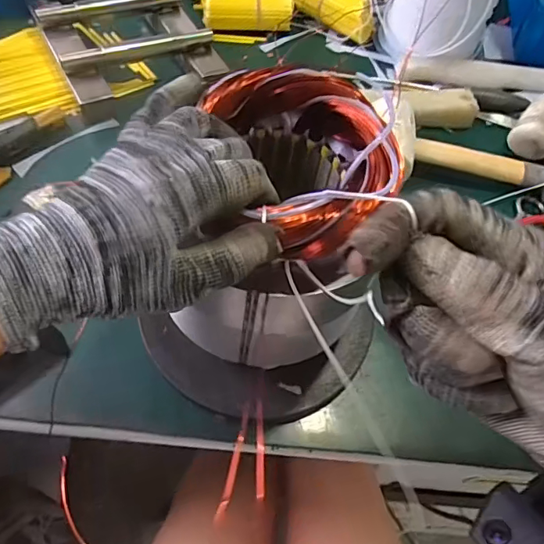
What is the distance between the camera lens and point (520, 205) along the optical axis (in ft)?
1.676

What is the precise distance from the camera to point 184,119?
24.4cm

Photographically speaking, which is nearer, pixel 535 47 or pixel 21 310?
pixel 21 310

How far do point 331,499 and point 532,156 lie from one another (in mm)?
439

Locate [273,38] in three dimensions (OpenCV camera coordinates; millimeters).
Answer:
(1, -311, 639)

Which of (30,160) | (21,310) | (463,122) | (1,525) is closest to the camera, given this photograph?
(21,310)

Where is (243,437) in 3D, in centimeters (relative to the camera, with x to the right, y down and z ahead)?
(-2.2, 12.6, 37.2)

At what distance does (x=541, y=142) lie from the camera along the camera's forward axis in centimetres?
52.8

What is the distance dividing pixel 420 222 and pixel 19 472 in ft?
3.338

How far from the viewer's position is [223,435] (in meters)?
0.370

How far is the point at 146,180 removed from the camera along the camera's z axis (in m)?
0.210

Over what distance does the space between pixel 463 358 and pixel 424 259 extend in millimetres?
37

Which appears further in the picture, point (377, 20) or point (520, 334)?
point (377, 20)

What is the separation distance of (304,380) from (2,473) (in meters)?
0.832

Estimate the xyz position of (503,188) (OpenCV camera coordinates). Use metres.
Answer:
(0.240, -0.087, 0.512)

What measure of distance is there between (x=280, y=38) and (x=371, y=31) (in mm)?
123

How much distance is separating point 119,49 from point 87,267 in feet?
1.383

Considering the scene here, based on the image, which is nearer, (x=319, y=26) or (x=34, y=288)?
(x=34, y=288)

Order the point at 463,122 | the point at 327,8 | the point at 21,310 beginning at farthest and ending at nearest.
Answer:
the point at 327,8 > the point at 463,122 > the point at 21,310

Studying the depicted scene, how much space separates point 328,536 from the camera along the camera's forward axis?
54.0 centimetres

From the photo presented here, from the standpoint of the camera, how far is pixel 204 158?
224mm

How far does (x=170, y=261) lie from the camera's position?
204mm

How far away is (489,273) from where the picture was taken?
0.534 feet
